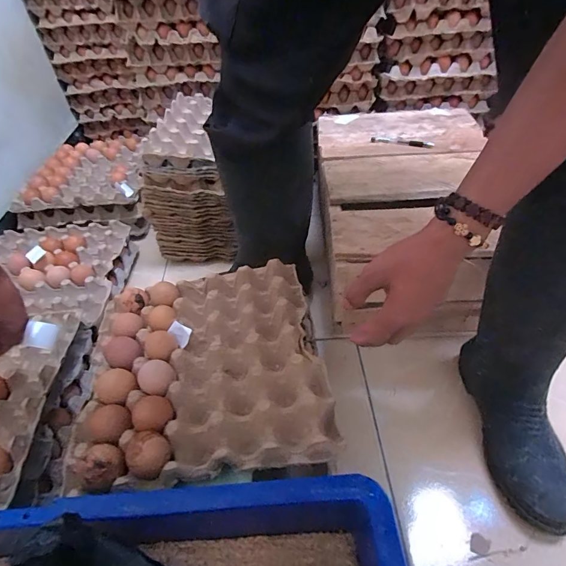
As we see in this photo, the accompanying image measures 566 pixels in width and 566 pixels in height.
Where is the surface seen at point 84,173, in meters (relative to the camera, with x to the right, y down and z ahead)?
(-0.521, -0.289, 0.961)

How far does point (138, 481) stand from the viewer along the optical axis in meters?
0.37

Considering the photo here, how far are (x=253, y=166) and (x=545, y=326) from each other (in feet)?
1.35

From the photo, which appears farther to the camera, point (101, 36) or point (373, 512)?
point (101, 36)

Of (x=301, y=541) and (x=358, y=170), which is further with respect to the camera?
(x=358, y=170)

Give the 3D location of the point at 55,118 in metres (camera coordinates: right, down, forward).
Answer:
(-0.720, -0.521, 1.154)

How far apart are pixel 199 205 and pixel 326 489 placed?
1.941 ft

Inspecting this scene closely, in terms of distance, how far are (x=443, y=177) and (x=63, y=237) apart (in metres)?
0.81

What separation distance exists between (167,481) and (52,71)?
130.9 centimetres

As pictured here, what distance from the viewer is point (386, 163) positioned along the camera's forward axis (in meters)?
0.76

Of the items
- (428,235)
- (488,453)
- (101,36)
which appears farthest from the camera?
(101,36)

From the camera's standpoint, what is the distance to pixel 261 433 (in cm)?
39.8

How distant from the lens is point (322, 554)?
0.35 m

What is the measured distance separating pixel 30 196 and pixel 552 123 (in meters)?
1.00

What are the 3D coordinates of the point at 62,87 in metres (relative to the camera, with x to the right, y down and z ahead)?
(-0.714, -0.632, 1.177)

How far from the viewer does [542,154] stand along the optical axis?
11.50 inches

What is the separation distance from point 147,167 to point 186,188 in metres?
0.08

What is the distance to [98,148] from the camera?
103.2 cm

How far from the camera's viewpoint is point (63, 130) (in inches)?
46.73

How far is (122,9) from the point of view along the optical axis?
2.710ft

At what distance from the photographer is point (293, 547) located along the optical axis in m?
0.36

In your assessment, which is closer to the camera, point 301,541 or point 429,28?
point 301,541

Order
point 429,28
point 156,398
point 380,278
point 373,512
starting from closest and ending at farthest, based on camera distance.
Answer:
point 373,512 → point 380,278 → point 156,398 → point 429,28
